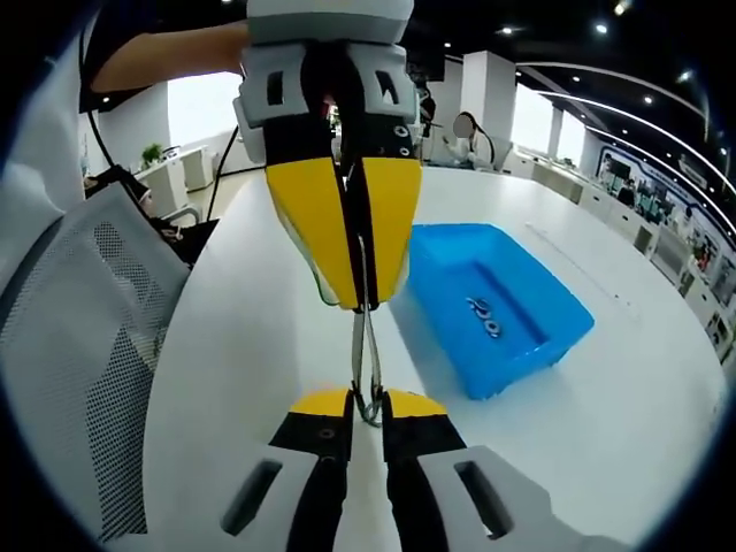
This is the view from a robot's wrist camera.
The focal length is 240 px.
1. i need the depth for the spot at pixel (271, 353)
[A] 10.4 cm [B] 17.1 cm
B
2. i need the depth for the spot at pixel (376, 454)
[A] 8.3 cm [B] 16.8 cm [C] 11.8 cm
C
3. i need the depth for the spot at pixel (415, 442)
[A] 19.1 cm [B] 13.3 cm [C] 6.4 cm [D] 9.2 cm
C
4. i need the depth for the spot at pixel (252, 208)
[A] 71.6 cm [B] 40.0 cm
B
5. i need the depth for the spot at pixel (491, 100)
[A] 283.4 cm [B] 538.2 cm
A
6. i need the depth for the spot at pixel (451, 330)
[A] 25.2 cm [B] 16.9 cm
B
